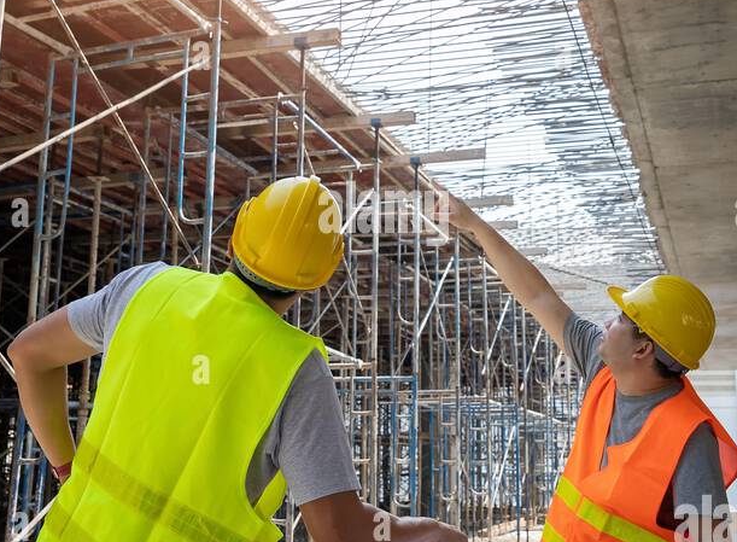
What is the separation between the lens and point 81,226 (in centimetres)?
1748

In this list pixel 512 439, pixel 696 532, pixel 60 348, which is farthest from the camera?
pixel 512 439

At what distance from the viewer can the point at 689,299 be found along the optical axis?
384cm

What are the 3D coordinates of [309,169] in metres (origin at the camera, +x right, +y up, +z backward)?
(-0.82, 1.41, -13.13)

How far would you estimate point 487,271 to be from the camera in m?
21.2

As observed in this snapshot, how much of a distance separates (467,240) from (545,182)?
4519mm

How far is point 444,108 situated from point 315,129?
1734 mm

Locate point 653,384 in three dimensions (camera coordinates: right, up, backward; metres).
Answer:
(1.19, -0.47, -3.93)

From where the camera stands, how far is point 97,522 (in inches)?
90.0

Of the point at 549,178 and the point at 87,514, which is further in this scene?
the point at 549,178

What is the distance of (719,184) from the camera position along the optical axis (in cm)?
1224

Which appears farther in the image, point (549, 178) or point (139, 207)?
point (549, 178)

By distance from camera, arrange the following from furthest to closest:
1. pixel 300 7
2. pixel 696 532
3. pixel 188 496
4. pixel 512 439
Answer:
pixel 512 439, pixel 300 7, pixel 696 532, pixel 188 496

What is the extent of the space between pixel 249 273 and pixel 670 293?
2043mm

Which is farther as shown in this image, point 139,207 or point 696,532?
point 139,207

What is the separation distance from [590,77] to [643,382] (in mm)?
8044

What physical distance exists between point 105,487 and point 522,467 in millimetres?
28765

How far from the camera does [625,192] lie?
15285 millimetres

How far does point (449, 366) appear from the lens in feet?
91.9

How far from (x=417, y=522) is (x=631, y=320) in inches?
69.4

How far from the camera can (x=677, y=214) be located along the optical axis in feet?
44.1

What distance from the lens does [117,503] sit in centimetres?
227

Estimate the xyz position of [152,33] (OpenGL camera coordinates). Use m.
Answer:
(-2.42, 2.66, -10.62)
